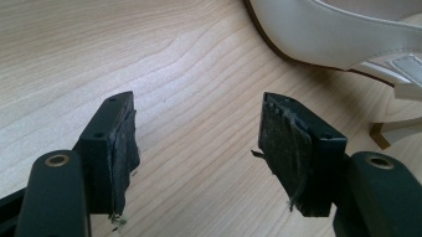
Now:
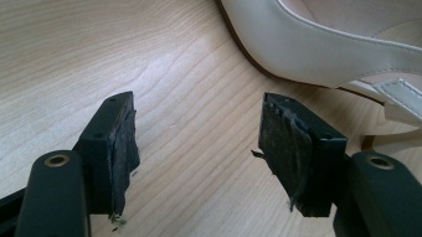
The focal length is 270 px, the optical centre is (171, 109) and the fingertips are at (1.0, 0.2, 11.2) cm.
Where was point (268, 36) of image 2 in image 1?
[287, 19]
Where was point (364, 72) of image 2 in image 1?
[376, 52]
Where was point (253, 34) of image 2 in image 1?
[273, 17]
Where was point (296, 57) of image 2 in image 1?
[312, 39]
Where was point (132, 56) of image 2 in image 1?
[161, 29]
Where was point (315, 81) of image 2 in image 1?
[330, 63]
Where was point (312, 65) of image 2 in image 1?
[327, 47]
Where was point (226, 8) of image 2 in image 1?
out of view
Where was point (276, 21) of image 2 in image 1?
[295, 5]
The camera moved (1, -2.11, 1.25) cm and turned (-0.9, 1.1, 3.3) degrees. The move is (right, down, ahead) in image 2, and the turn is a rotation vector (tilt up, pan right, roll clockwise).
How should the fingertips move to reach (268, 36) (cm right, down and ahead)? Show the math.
In image 1: (287, 19)
Lens distortion: small
Corrected for the turn = (287, 19) rotated by (0.9, -1.1, -3.3) degrees = (276, 9)
Disparity in y = 9 - 36 = -27 px
Pixels from centre = 9 - 109 = -100 px
Depth = (focal length · move down - pixels from centre · move ahead) / disparity = (270 · (-2.11) - (-100) · 1.25) / (-27) = (-569.7 - (-125)) / (-27) = -444.7 / (-27) = 16.5 cm
Right of the camera = (x - centre x) · depth / focal length = (268 - 171) · 16.5 / 270 = 5.9 cm
Down from the camera = (y - centre y) · depth / focal length = (36 - 109) · 16.5 / 270 = -4.5 cm
Offset = (right, down, depth) - fingertips = (5.9, -4.5, 16.5) - (1.0, 0.2, 11.2) = (4.9, -4.7, 5.3) cm
Between the fingers? no
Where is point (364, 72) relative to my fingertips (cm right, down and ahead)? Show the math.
In image 1: (376, 52)
Lens distortion: small
Corrected for the turn = (376, 52) rotated by (0.9, -1.1, -3.3) degrees = (365, 37)
Disparity in y = 37 - 72 = -35 px
Pixels from centre = 37 - 109 = -72 px
Depth = (focal length · move down - pixels from centre · move ahead) / disparity = (270 · (-2.11) - (-72) · 1.25) / (-35) = (-569.7 - (-90)) / (-35) = -479.7 / (-35) = 13.7 cm
Right of the camera = (x - centre x) · depth / focal length = (364 - 171) · 13.7 / 270 = 9.8 cm
Down from the camera = (y - centre y) · depth / focal length = (72 - 109) · 13.7 / 270 = -1.9 cm
Offset = (right, down, depth) - fingertips = (9.8, -1.9, 13.7) - (1.0, 0.2, 11.2) = (8.8, -2.1, 2.5) cm
Between the fingers? no
